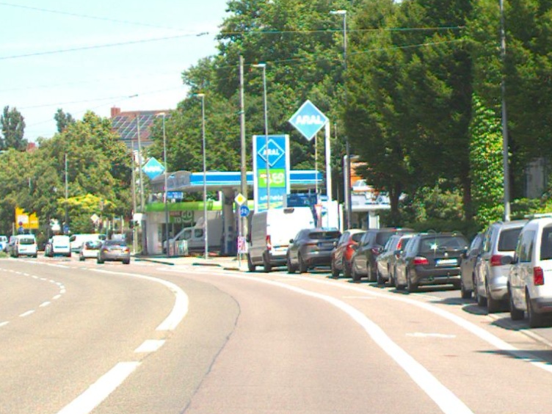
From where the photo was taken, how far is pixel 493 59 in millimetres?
79022

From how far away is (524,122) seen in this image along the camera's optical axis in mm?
78098

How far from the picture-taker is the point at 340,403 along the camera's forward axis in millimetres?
22123

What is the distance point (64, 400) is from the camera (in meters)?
22.3

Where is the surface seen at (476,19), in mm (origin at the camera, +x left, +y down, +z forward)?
(-6283, -5838, 78969)

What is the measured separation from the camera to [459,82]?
258 ft

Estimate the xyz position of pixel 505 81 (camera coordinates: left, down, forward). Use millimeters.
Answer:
(-6296, -3419, 68949)

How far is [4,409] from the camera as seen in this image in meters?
21.4

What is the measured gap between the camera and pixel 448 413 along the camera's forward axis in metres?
21.1

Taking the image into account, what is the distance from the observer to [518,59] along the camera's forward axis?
68.1 m

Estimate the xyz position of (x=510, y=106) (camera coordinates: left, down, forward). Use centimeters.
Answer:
(-725, -308, 7778)

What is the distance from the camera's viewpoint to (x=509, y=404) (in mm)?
22743
